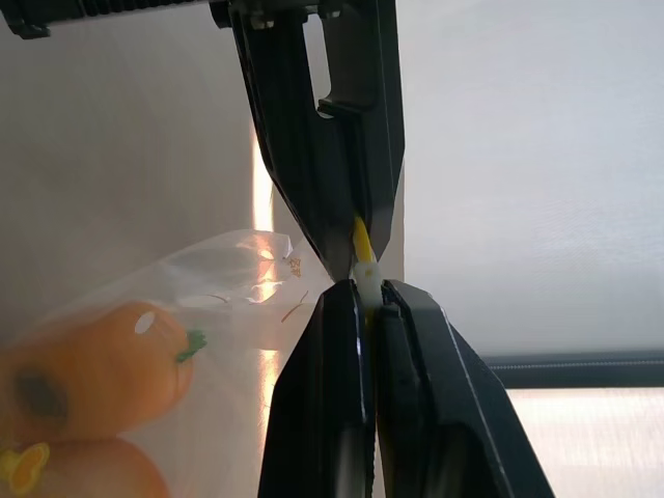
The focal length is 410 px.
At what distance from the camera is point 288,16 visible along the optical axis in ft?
0.27

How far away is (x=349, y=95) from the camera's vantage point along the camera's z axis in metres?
0.10

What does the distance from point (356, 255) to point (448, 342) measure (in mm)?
36

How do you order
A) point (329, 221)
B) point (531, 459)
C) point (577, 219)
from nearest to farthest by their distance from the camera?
point (531, 459)
point (329, 221)
point (577, 219)

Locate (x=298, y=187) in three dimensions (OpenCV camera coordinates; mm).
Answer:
(-7, -15, 95)

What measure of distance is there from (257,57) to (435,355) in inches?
2.71

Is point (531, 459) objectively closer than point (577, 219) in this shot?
Yes

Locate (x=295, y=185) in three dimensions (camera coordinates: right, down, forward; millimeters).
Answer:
(-8, -16, 96)

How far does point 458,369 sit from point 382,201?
47mm

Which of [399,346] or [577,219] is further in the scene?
[577,219]

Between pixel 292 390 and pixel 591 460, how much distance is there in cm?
81.1

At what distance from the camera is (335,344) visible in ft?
0.22

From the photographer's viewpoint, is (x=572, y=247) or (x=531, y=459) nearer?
(x=531, y=459)

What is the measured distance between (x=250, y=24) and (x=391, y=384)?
7.4 centimetres

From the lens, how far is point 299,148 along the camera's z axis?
0.305ft

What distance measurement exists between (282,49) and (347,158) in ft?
0.09

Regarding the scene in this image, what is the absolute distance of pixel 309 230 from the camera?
10.0cm

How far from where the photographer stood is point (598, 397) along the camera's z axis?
2.308ft

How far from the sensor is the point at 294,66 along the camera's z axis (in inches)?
3.41

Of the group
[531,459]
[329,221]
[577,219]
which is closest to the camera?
[531,459]

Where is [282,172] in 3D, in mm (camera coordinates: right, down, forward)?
(-10, -19, 96)

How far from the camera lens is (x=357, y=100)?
9.8cm

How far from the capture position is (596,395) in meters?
0.71
